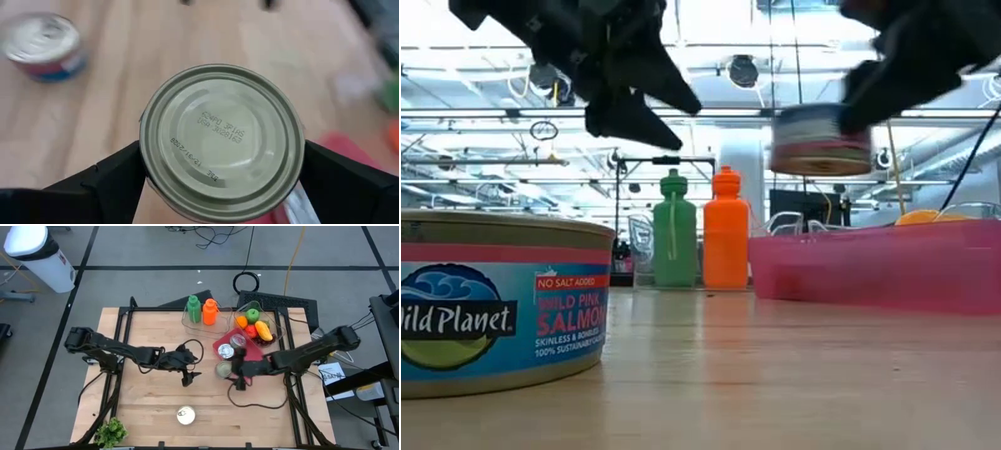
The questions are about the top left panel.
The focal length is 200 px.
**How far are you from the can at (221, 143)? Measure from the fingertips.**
2.1 centimetres

